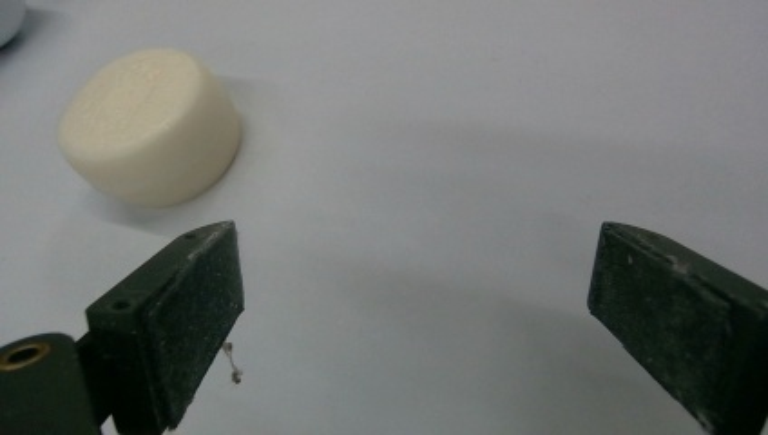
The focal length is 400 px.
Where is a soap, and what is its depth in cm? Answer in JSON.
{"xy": [149, 127], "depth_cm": 14.4}
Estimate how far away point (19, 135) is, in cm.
21.4
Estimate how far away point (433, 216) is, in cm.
14.4
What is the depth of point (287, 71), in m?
0.198
